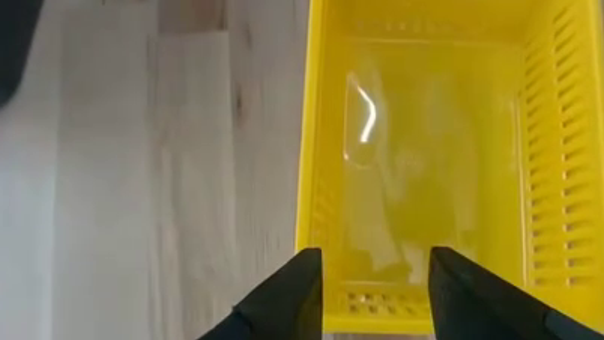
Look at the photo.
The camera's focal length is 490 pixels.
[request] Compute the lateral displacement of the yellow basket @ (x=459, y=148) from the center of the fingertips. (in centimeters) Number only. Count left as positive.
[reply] -5.1
